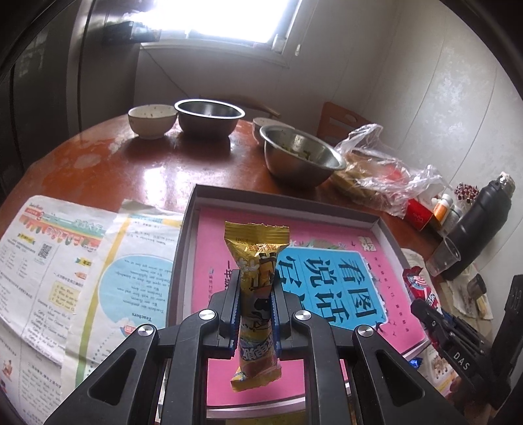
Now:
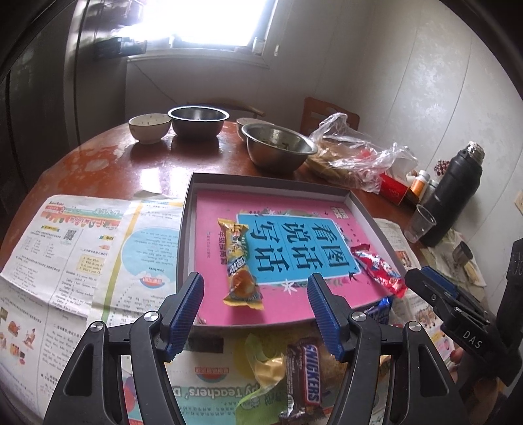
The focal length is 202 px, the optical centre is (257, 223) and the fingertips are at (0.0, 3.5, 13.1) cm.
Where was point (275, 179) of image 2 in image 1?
[296, 199]
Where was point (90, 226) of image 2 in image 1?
[67, 243]
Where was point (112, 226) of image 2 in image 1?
[91, 246]
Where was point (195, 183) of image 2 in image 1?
[198, 197]
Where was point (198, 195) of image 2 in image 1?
[200, 213]
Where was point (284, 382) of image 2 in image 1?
out of view
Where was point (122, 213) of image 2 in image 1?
[104, 229]
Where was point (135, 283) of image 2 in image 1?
[114, 333]
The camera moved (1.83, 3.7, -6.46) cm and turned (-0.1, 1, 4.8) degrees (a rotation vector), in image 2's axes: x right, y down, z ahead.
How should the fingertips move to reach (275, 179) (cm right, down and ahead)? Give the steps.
Same point in image 1: (296, 199)
Lens distortion: small
Without the rotation = (296, 199) rotated by (0.1, -1, -4.8) degrees = (290, 196)
Shift in y = 196 - 179 = 17 px
Pixels from centre = 196 - 223 = -27 px
Depth = (focal length × move down - pixels from centre × move ahead) / shift = (202 × 3.7 - (-27) × (-6.46)) / 17 = (747.4 - 174.42) / 17 = 572.98 / 17 = 33.7 cm
Right of the camera ≈ 3.0 cm
Down from the camera ≈ -7.5 cm
From the fingertips = (right, down, depth) - fingertips = (3.0, -7.5, 33.7) - (0.0, 3.5, 13.1) = (3.0, -11.0, 20.6) cm
Is that point where the fingertips would close? no
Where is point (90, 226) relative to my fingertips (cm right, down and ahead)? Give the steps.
Same point in image 1: (67, 243)
Lens distortion: too large to triangulate
Depth ≈ 21.5 cm
Right of the camera ≈ -23.7 cm
Down from the camera ≈ 0.3 cm
From the fingertips = (right, down, depth) - fingertips = (-23.7, 0.3, 21.5) - (0.0, 3.5, 13.1) = (-23.7, -3.2, 8.4) cm
Is that point where the fingertips would close? no
